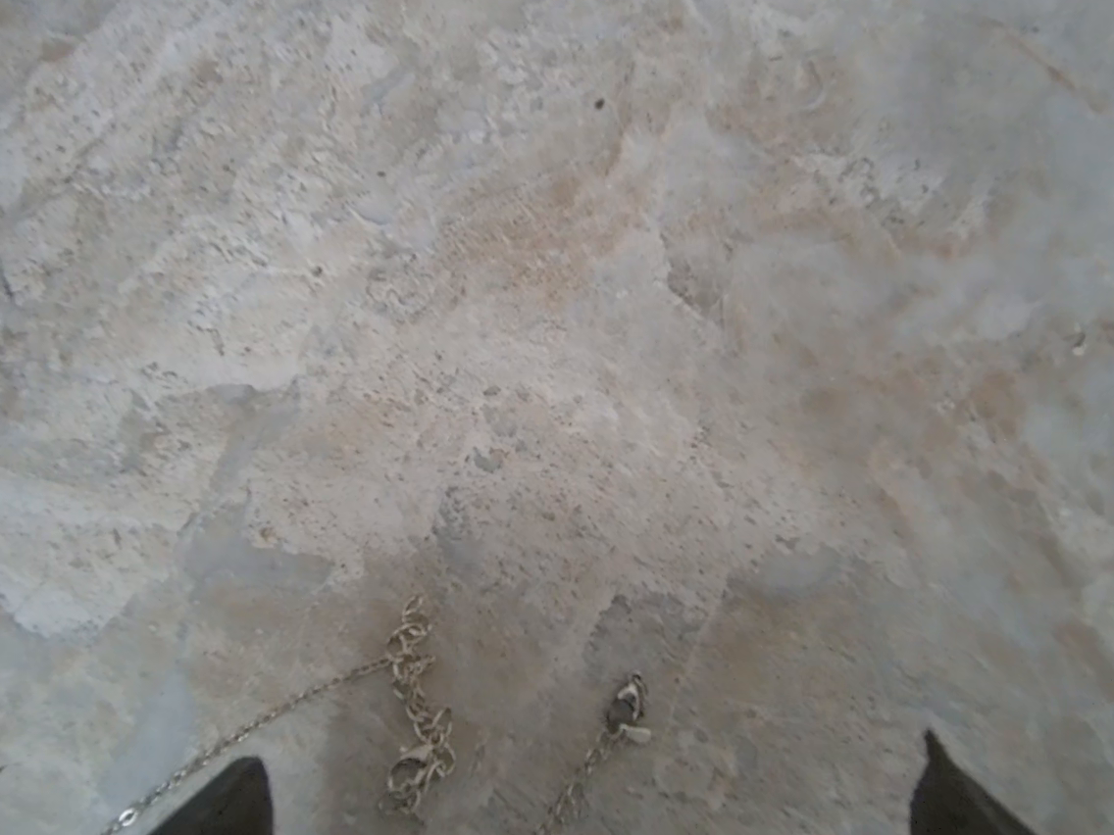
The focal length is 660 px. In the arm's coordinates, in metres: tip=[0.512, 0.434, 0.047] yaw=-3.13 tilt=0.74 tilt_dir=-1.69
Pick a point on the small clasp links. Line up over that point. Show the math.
Small clasp links: at (419, 726)
Spot straight below the gripper: (572, 757)
Offset right in the picture ≈ -0.026 m
Offset up in the picture ≈ 0.004 m
Picture right, in the arm's axes = (cos(yaw), sin(yaw)) = (cos(-3.13), sin(-3.13)) = (-1.000, -0.012)
Picture up, in the arm's axes = (-sin(yaw), cos(yaw)) = (0.012, -1.000)
Move = offset right × picture right + offset up × picture up = -0.026 × (-1.000, -0.012) + 0.004 × (0.012, -1.000) = (0.026, -0.004) m
Goal = tip + move = (0.512, 0.434) + (0.026, -0.004) = (0.538, 0.430) m
Distance to move = √(0.026² + (-0.004)²) = 0.026 m
Lined up already (within 0.02 m)? 0.026 ≥ 0.02, so no
